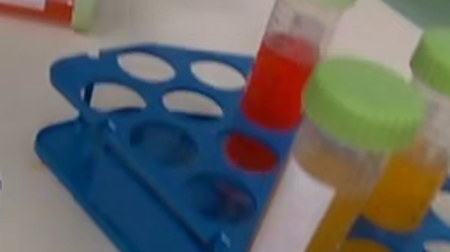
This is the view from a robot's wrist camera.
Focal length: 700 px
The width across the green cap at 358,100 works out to 1.3 inches.
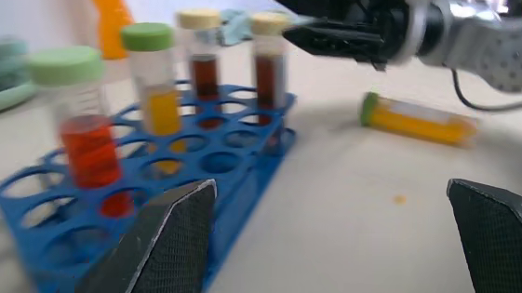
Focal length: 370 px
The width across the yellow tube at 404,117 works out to 1.2 inches.
